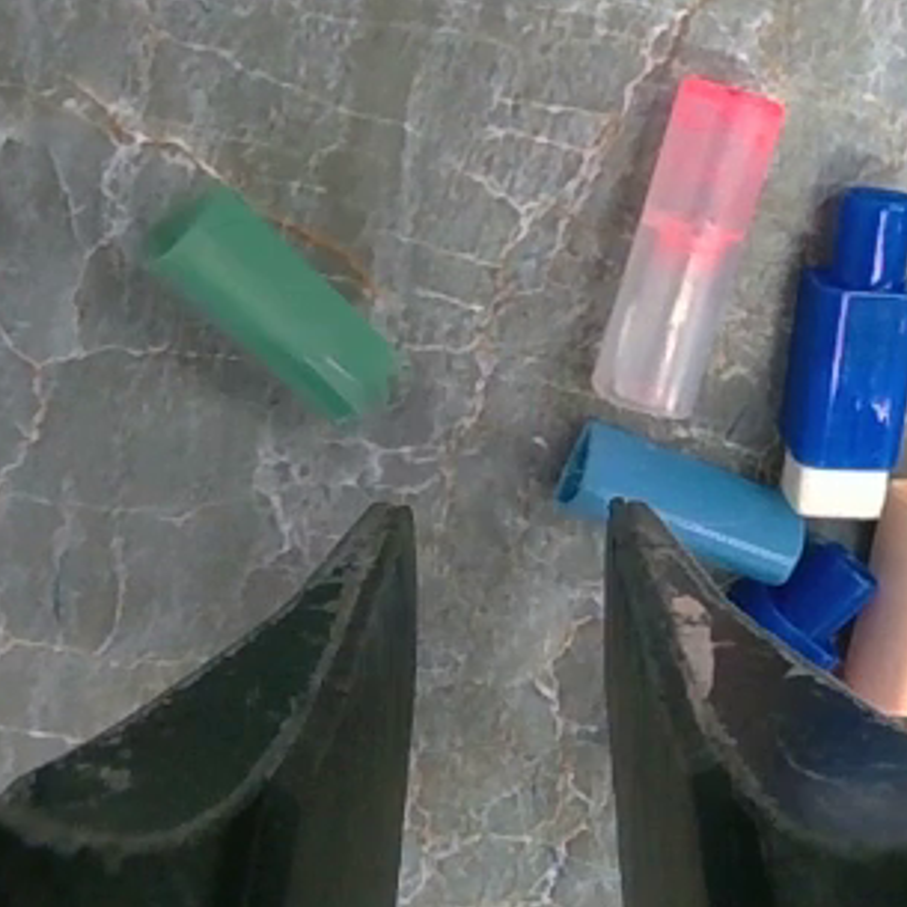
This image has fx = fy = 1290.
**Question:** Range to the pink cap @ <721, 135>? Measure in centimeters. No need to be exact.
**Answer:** The camera is 14 cm from the pink cap @ <721, 135>.

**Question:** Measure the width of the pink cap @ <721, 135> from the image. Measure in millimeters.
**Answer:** 12 mm, roughly.

